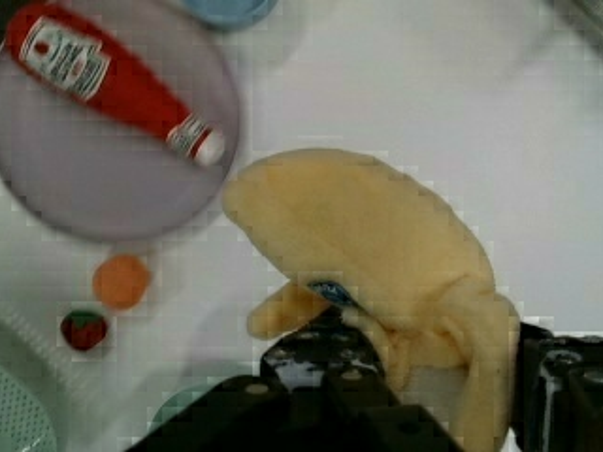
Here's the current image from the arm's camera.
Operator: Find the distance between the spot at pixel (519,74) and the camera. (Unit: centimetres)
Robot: Looks like 57.6 centimetres.
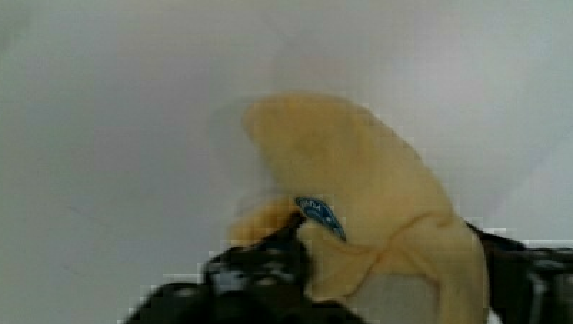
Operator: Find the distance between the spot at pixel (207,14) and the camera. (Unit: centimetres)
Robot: Looks like 16.2 centimetres.
